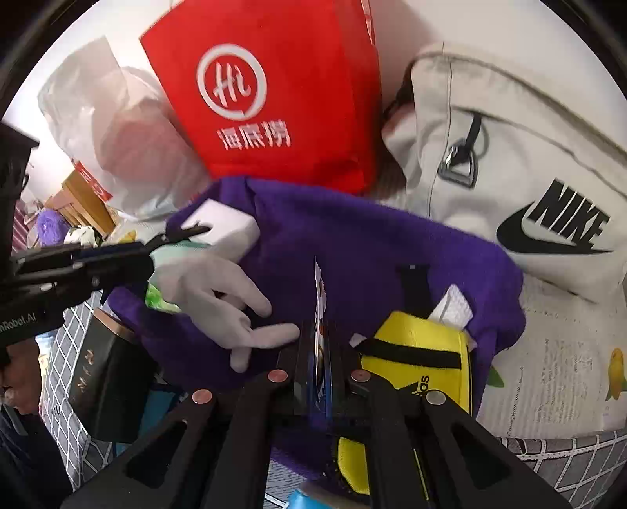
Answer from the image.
What's the front-to-back distance from the white glove at pixel 212,290 to the sponge at pixel 227,227, relative to the camera? Round it. Don't use digits.
=> six centimetres
What's the front-to-back distance from the point at 269,360 to the cloth at pixel 372,243, relative to the camera? Round it. Don't use digits.
=> four centimetres
What's the front-to-back distance from the yellow pouch at pixel 415,352 to the point at 378,278, relative to the camera? Round it. Don't use digits.
=> eight centimetres
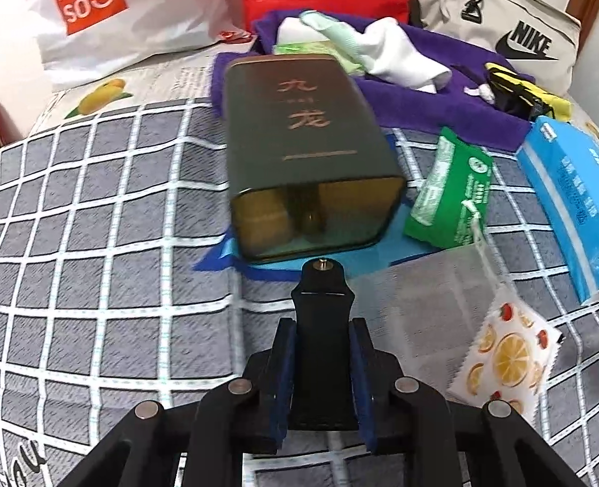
What's the front-to-back distance from the black strap at pixel 322,332 to the grey bedspread at pixel 76,222, relative to the camera? Round it. Don't use digits.
=> six centimetres
What's the front-to-back distance from the dark tin at pixel 311,157 to the purple towel at pixel 431,107, relative to the camera? Round it. Don't use digits.
=> nine centimetres
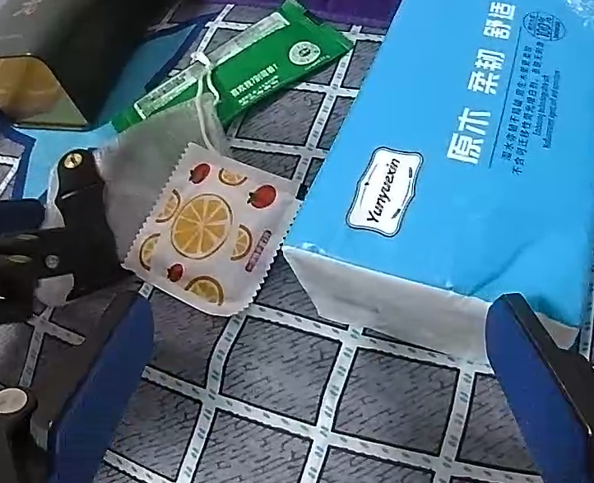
What's the front-to-back distance from the blue tissue pack at pixel 474,146 to the point at 163,123, relative to the camera? Round it. Don't use digits.
=> ten centimetres
